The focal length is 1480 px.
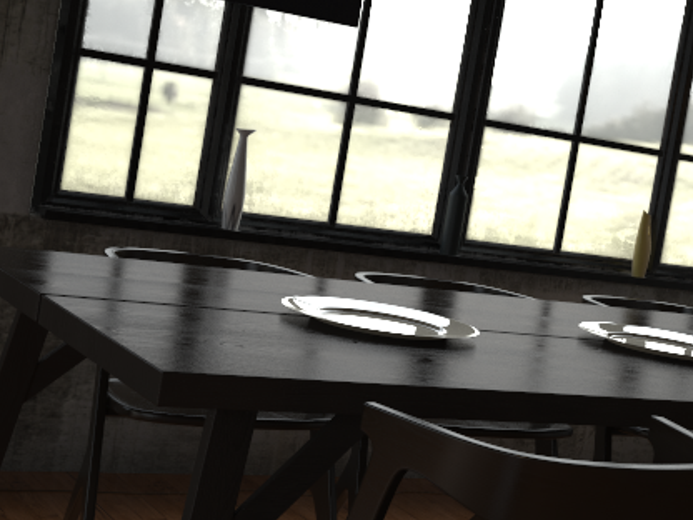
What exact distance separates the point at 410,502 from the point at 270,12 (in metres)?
2.08

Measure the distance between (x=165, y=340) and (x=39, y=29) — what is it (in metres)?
2.62

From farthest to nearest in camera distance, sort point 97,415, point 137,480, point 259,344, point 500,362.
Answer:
point 137,480
point 97,415
point 500,362
point 259,344

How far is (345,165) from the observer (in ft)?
20.5

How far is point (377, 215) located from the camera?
20.8 feet

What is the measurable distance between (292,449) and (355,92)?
1517 millimetres

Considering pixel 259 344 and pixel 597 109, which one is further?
pixel 597 109

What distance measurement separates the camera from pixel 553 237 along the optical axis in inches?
268

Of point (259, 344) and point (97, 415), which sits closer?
point (259, 344)

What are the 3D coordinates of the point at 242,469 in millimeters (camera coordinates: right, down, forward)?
(-210, 426, 3045)

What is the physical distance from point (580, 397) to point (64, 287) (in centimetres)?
130

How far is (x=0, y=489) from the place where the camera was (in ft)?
17.8

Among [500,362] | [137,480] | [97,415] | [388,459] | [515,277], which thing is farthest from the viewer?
[515,277]

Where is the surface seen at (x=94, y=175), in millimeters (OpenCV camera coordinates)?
(-964, -325, 5755)

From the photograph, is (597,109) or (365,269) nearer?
(365,269)

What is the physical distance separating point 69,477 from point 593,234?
8.81ft

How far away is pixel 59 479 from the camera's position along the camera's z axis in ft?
18.6

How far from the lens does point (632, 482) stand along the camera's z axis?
268 cm

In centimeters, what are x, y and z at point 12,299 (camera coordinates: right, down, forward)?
(-82, 10, 373)

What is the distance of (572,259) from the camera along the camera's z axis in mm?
6853

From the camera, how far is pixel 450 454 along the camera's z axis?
2716 millimetres

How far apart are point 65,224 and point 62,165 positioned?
0.76 ft

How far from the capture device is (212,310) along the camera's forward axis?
3.69m
